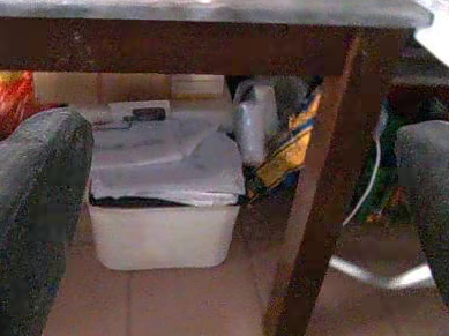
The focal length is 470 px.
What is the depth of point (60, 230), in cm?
8.2
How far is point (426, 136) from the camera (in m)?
0.093
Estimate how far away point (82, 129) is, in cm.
9.7
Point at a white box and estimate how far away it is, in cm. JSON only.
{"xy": [178, 236], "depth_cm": 97.9}
